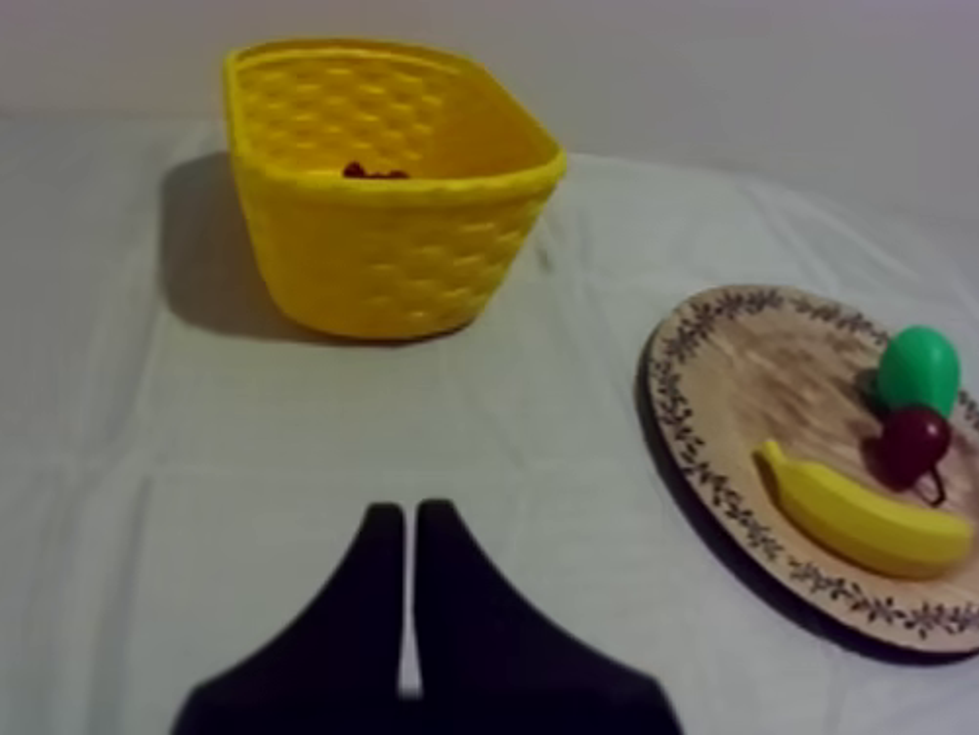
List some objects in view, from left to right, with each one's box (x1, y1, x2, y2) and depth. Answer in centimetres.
yellow plastic basket: [225, 39, 567, 338], 36.0 cm
yellow toy banana: [758, 440, 975, 579], 33.8 cm
green toy egg: [875, 326, 959, 416], 42.9 cm
dark red fruit: [877, 407, 952, 487], 39.4 cm

